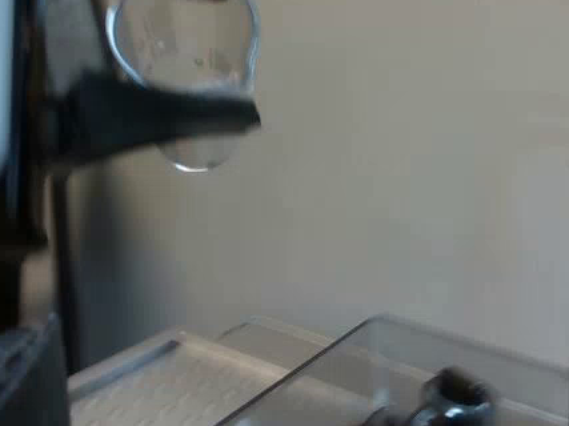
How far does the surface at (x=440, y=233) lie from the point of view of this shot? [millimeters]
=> 1219mm
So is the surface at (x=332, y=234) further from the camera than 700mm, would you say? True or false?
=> True
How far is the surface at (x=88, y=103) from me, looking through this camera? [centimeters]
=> 26.5cm
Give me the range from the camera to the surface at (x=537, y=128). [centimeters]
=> 110.0cm
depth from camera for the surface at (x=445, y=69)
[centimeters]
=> 114.9cm
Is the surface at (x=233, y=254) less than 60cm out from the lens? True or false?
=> False
